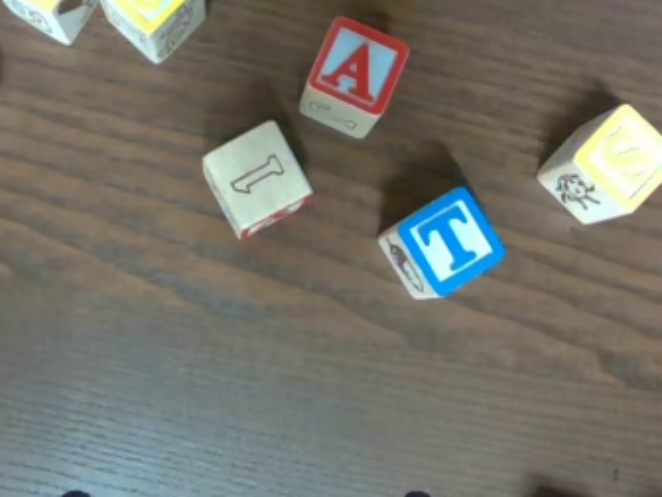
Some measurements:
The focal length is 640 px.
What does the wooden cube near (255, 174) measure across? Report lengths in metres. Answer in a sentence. For the wooden cube near (255, 174), the width is 0.031 m.
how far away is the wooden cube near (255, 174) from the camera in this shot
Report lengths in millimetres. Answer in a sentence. The wooden cube near (255, 174) lies at roughly 226 mm from the camera.
